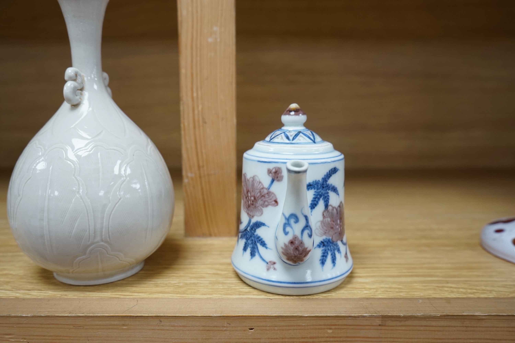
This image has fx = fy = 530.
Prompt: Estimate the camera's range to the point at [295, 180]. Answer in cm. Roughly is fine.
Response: 36 cm.

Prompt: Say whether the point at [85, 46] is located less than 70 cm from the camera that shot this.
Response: Yes.

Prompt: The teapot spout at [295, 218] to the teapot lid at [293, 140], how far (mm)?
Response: 68 mm.

